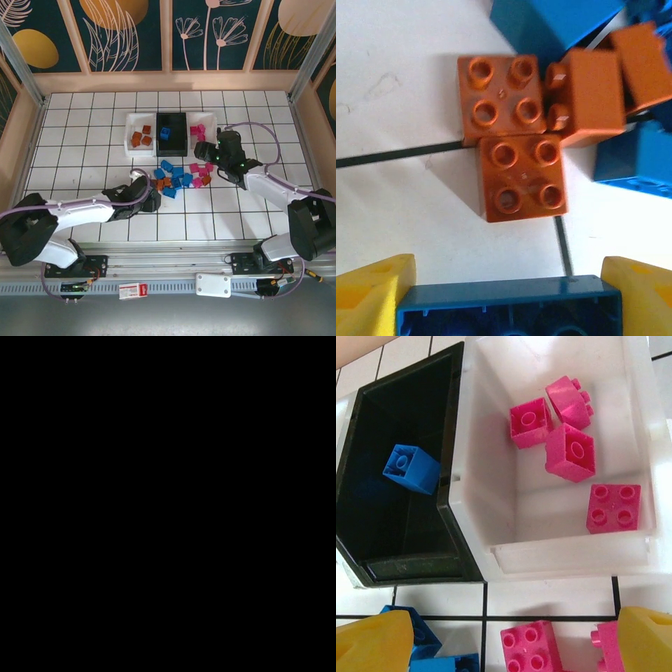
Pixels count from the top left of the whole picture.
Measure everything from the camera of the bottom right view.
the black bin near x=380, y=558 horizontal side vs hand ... Left.
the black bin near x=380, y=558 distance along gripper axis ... 13 centimeters.
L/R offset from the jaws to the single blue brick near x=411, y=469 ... 9 centimeters left.
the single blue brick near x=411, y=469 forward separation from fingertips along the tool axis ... 18 centimeters.
